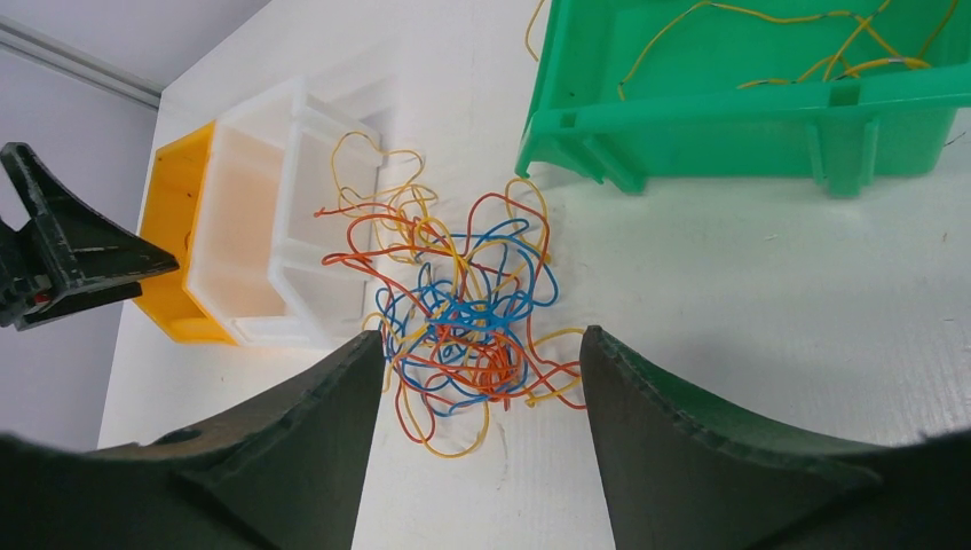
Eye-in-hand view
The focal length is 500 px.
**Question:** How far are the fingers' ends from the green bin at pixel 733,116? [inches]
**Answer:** 4.3 inches.

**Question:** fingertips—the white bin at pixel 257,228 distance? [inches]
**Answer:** 14.7 inches.

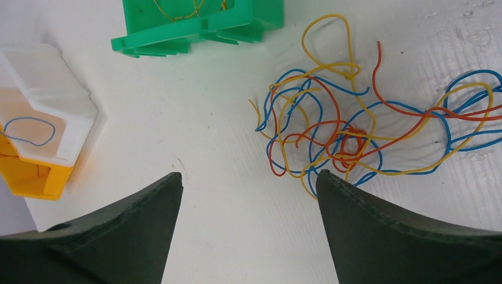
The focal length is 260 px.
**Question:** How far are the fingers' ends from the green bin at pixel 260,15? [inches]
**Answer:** 4.3 inches.

